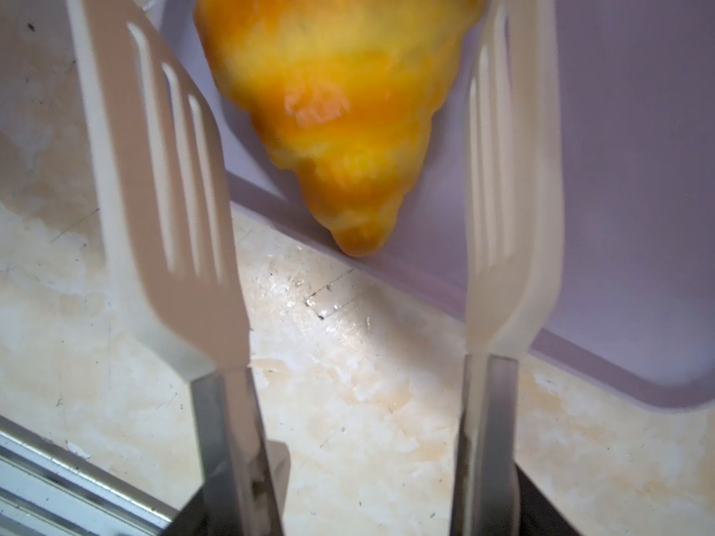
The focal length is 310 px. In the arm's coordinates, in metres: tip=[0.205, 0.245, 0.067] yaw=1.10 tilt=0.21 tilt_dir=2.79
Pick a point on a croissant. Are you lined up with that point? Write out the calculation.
Croissant: at (339, 72)
Spot straight below the gripper: (362, 349)
Gap right in the image ≈ -0.005 m
Gap up in the image ≈ 0.097 m
Image right, in the arm's axes = (cos(yaw), sin(yaw)) = (cos(1.10), sin(1.10)) = (0.454, 0.891)
Image up, in the arm's axes = (-sin(yaw), cos(yaw)) = (-0.891, 0.454)
Move = gap right × image right + gap up × image up = -0.005 × (0.454, 0.891) + 0.097 × (-0.891, 0.454) = (-0.089, 0.040) m
Goal = tip + move = (0.205, 0.245) + (-0.089, 0.040) = (0.116, 0.285) m
Distance to move = √((-0.089)² + 0.040²) = 0.098 m
Lined up (within 0.02 m)? 0.098 ≥ 0.02, so no
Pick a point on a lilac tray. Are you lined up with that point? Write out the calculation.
Lilac tray: at (677, 312)
Spot straight below the gripper: (362, 349)
Gap right in the image ≈ 0.139 m
Gap up in the image ≈ 0.022 m
Image right, in the arm's axes = (cos(yaw), sin(yaw)) = (cos(1.10), sin(1.10)) = (0.454, 0.891)
Image up, in the arm's axes = (-sin(yaw), cos(yaw)) = (-0.891, 0.454)
Move = gap right × image right + gap up × image up = 0.139 × (0.454, 0.891) + 0.022 × (-0.891, 0.454) = (0.044, 0.134) m
Goal = tip + move = (0.205, 0.245) + (0.044, 0.134) = (0.249, 0.379) m
Distance to move = √(0.044² + 0.134²) = 0.141 m
Lined up (within 0.02 m)? 0.141 ≥ 0.02, so no
